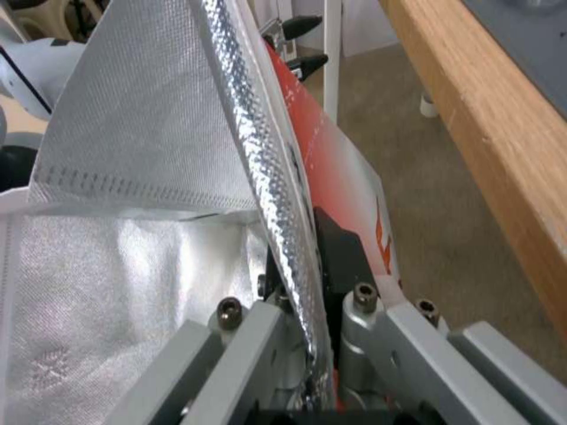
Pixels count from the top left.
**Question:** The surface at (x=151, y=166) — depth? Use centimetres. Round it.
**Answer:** 17 cm

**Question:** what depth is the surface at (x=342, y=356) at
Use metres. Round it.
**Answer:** 0.09 m

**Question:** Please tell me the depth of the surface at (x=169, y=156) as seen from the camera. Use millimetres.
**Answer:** 174 mm

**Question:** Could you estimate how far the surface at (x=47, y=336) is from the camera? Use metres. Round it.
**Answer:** 0.20 m

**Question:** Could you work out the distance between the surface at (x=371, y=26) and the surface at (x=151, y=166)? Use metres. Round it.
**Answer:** 1.48 m

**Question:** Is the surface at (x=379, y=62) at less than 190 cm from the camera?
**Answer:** Yep

